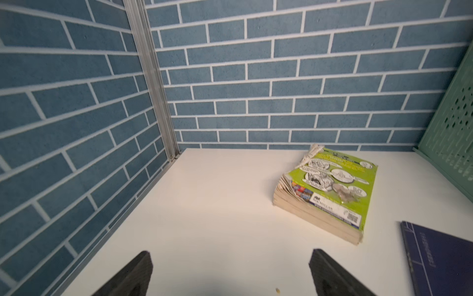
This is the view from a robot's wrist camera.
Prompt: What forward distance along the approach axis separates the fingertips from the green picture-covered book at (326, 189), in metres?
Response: 0.161

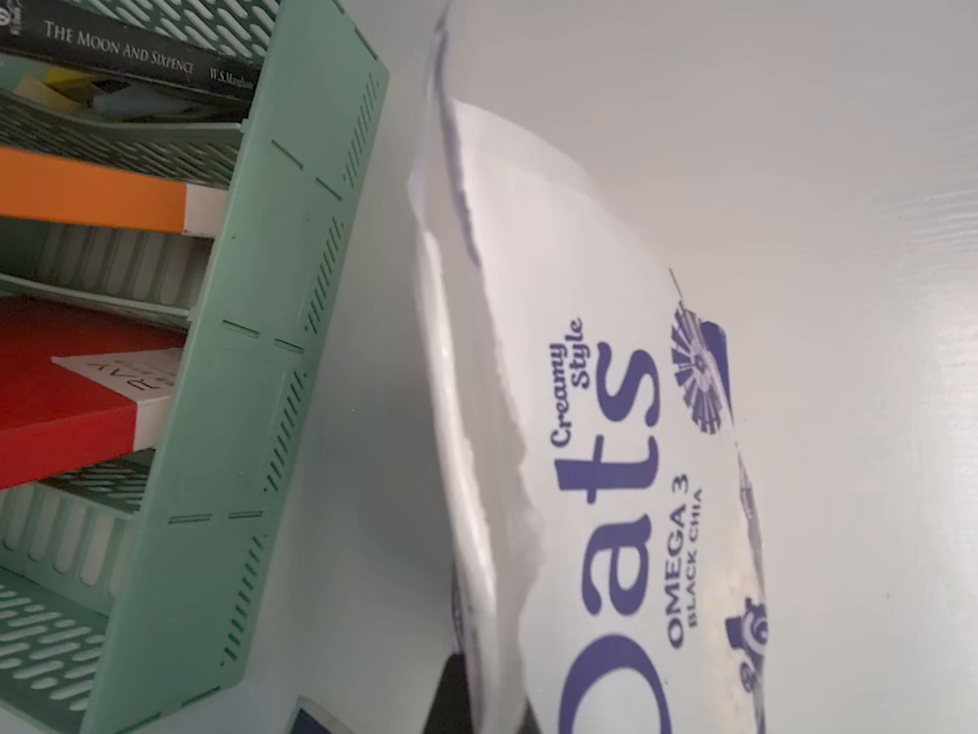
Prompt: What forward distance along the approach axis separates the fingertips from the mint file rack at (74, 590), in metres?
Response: 0.170

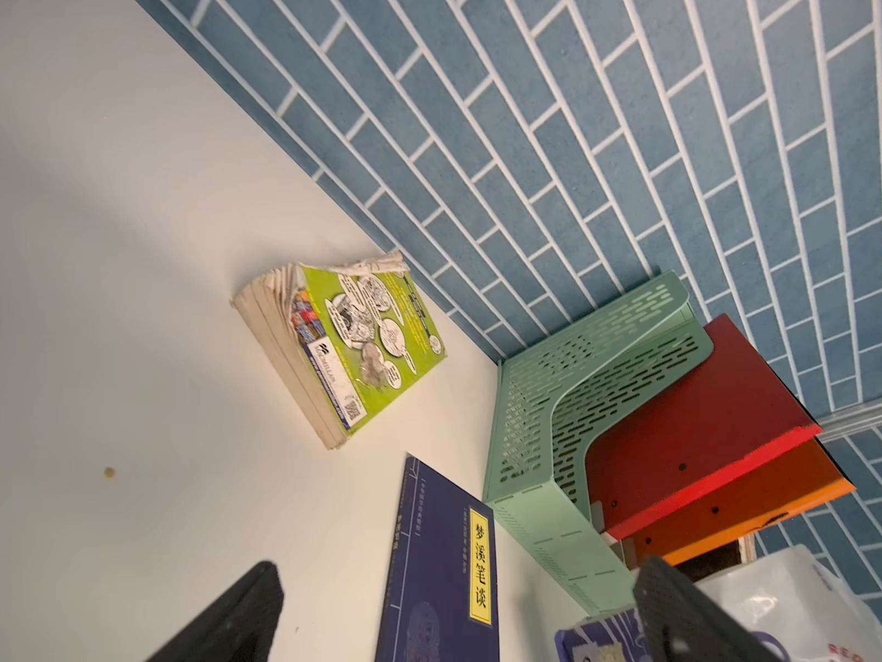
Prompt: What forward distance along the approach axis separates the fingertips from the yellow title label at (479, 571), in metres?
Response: 0.169

